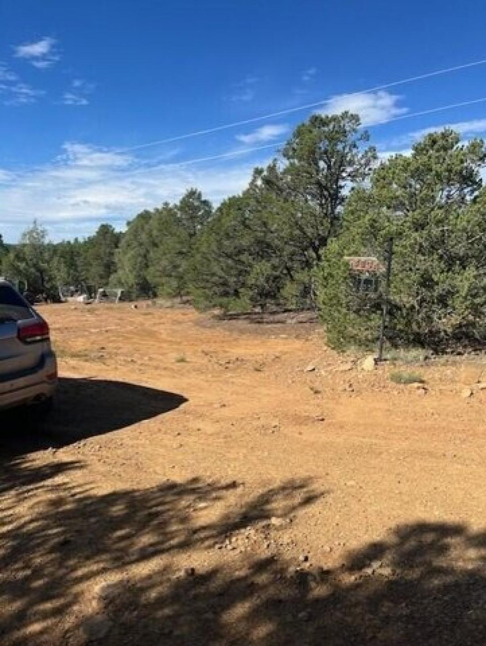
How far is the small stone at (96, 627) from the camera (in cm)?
321.9
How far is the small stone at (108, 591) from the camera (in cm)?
350.4
